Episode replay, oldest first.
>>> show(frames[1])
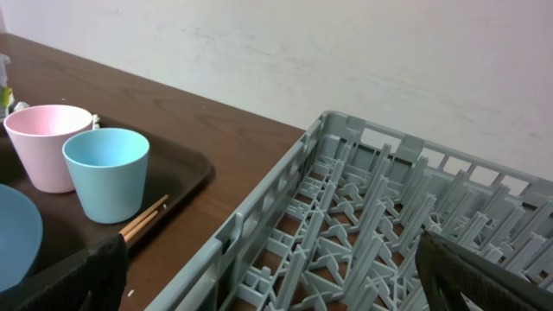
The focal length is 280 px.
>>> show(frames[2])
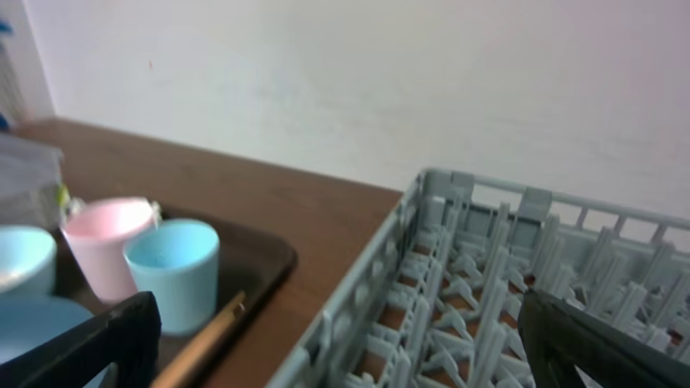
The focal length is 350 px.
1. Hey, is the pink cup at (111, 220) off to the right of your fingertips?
nope
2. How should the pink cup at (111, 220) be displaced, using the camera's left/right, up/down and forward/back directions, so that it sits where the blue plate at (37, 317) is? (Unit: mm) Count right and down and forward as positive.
-10, 73, -76
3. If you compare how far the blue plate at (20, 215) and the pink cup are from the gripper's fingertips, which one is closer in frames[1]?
blue plate
